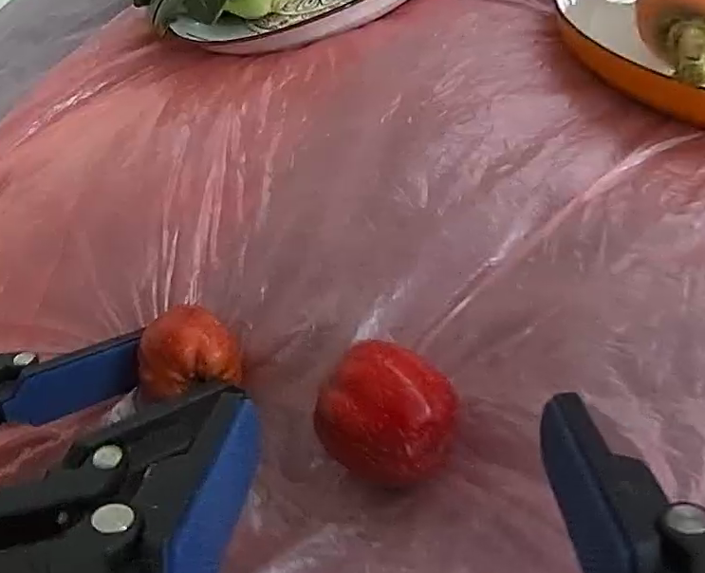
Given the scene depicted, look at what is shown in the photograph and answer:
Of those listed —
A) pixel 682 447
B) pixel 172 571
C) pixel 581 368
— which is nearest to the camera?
pixel 172 571

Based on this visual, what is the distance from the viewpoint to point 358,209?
0.191 m

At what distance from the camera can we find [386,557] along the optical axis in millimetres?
126

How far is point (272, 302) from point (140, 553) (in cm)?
11.2

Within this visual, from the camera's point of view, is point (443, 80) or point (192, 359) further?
point (443, 80)

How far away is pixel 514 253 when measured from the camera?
0.545 feet

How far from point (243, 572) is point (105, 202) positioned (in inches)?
6.03

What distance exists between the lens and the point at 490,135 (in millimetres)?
201

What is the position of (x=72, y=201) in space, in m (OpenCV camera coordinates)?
(-0.118, -0.034, 0.224)

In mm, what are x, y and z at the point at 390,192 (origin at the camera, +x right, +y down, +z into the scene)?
(12, -31, 193)

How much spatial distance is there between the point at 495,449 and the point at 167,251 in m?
0.128

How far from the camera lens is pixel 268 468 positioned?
0.492ft

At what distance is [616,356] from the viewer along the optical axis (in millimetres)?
135

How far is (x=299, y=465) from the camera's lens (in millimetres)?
149

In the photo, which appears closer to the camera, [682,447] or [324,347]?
[682,447]

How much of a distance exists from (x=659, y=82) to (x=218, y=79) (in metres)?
0.195

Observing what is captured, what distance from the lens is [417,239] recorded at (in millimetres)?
179

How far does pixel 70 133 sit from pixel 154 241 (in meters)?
0.109

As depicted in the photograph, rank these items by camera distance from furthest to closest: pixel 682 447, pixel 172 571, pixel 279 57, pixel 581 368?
1. pixel 279 57
2. pixel 581 368
3. pixel 682 447
4. pixel 172 571

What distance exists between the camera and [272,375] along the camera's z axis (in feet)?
0.545

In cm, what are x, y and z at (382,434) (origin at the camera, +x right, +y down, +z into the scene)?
(0.7, 3.4, 13.1)

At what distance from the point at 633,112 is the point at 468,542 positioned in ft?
0.537

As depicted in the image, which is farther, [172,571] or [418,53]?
[418,53]
